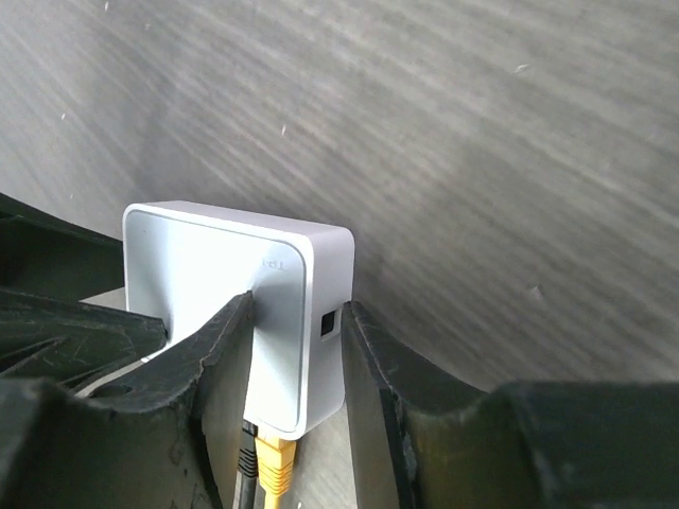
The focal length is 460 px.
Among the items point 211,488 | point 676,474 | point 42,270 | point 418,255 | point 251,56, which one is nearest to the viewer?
point 676,474

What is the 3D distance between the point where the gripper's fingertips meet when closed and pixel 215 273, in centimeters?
3.2

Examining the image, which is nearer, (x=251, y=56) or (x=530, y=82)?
(x=530, y=82)

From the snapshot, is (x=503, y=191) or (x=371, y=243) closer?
(x=503, y=191)

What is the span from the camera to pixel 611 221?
10.8 centimetres

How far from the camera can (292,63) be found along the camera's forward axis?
15.3 centimetres

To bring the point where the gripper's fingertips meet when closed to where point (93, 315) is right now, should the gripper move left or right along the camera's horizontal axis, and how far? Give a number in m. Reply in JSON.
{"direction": "left", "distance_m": 0.073}

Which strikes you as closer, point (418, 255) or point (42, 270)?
point (418, 255)

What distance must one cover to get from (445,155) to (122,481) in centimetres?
10.8

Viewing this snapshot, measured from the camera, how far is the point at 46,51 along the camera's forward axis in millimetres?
251

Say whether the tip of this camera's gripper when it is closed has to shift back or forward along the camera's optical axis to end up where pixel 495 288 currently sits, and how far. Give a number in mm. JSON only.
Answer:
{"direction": "back", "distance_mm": 23}

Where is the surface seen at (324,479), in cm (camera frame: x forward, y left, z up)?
(17.2, 0.6, -8.5)

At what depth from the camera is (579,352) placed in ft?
0.381

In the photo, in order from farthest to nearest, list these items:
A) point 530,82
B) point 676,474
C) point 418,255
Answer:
1. point 418,255
2. point 530,82
3. point 676,474

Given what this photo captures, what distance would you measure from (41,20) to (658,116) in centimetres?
29.9

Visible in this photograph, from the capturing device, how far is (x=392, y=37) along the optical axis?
132 mm

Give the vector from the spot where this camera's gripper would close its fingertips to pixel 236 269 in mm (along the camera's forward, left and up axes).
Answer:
(2, 20, 12)

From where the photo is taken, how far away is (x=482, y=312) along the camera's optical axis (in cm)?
12.8

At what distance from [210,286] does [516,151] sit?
0.347 feet

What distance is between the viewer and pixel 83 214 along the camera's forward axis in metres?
0.253

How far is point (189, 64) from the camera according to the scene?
182 millimetres

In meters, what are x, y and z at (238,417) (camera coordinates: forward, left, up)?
(0.117, 0.026, -0.042)

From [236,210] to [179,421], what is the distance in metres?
0.114

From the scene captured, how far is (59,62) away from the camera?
243mm

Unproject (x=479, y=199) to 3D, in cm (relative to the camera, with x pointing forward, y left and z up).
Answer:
(12.5, -3.7, 1.4)

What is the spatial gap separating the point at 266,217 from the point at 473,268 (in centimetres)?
7.2

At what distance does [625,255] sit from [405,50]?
0.252 feet
